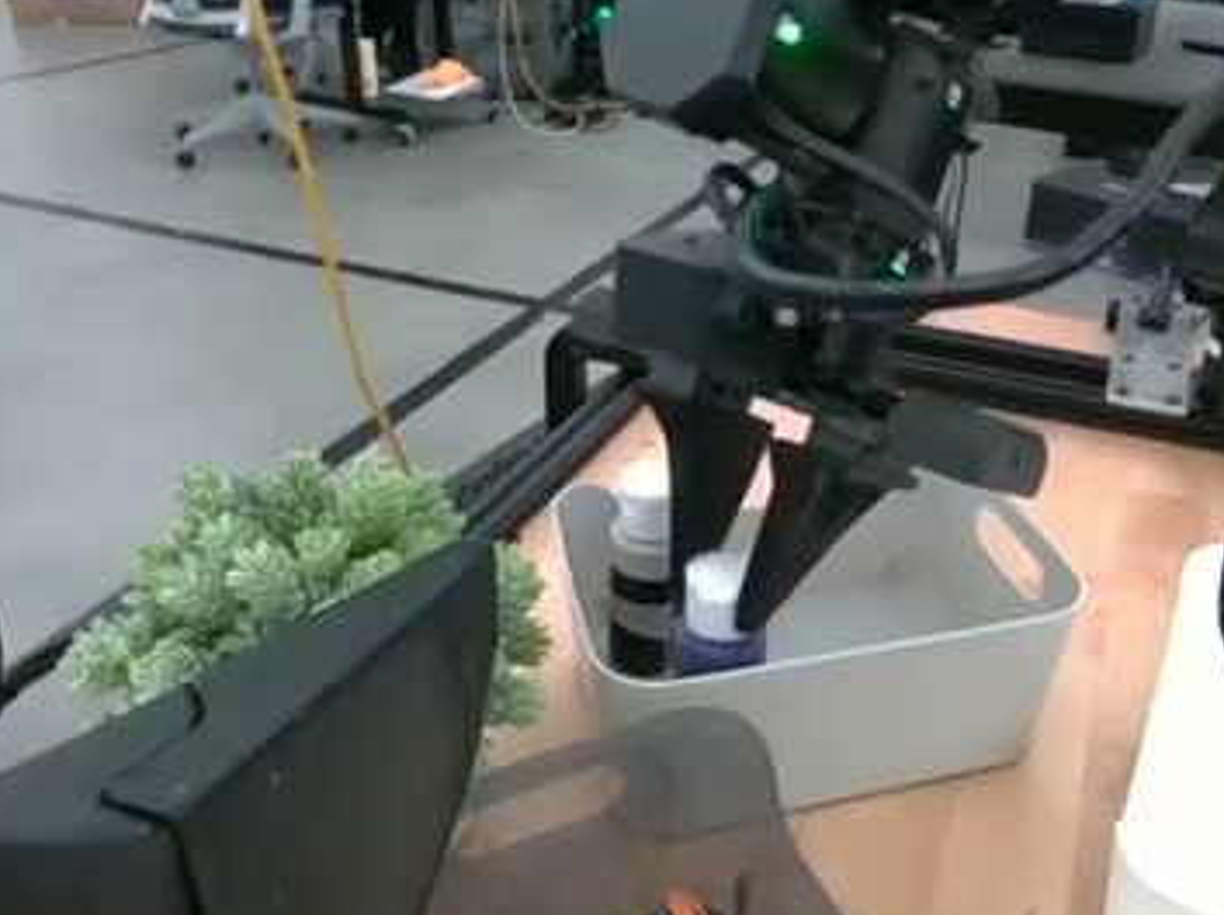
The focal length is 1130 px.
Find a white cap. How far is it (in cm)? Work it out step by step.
Position in the image: (719, 570)
Edge pixels: (714, 552), (714, 639)
Span in the image = 639 - 552 = 87 px
Physical span: about 3.0 cm
Distance from the camera = focal length * physical span / span in the image = 1130 * 3.0 / 87 = 39.0 cm
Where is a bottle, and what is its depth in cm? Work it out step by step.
Position in the image: (719, 646)
Edge pixels: (721, 552), (721, 670)
Span in the image = 670 - 552 = 118 px
Physical span: about 4.1 cm
Distance from the camera = focal length * physical span / span in the image = 1130 * 4.1 / 118 = 39.3 cm
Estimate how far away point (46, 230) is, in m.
3.30
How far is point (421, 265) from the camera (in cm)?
316.8
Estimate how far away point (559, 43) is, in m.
4.76
